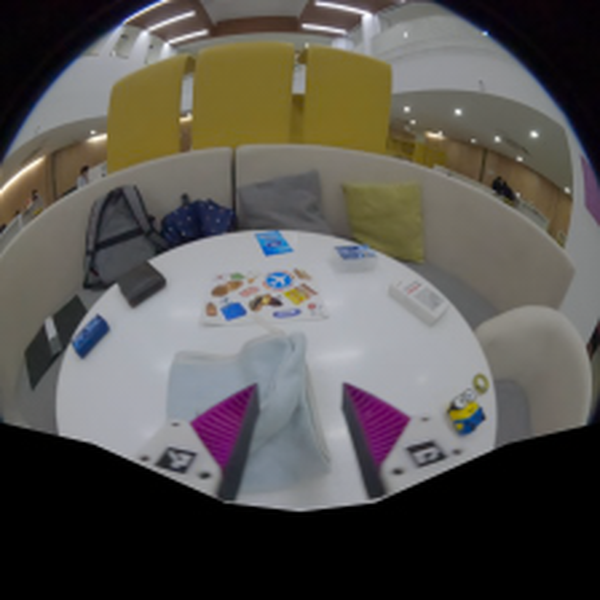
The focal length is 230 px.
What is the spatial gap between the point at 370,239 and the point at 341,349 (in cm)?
89.0

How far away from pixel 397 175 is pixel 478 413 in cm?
115.5

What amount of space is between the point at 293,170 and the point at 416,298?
0.988 meters

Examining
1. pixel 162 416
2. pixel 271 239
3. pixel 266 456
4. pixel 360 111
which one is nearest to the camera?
pixel 266 456

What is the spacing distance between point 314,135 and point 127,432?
57.67 inches

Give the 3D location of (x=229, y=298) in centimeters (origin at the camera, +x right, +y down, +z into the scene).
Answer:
(-13.2, -0.1, 42.0)

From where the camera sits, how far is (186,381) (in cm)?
27.2

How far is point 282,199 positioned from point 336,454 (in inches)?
41.41

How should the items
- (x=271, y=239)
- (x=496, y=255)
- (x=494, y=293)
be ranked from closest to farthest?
(x=271, y=239), (x=496, y=255), (x=494, y=293)

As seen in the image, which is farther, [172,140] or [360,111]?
[360,111]

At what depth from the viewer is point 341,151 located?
1027 millimetres

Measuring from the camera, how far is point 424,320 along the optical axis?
39.2 cm

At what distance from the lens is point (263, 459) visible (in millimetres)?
207

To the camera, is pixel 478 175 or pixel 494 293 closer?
pixel 494 293

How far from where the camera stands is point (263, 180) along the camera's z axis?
1116 mm

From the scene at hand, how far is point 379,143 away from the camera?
118.1cm

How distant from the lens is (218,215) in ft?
3.373

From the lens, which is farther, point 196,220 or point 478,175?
point 478,175

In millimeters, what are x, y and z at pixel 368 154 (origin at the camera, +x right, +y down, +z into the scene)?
(358, -764, 1025)

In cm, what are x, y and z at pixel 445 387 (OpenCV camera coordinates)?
(22.3, 13.4, 28.9)

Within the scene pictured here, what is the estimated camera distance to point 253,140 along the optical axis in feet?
3.467

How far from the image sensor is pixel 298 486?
19.3 cm

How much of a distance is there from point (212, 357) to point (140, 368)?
0.128 metres
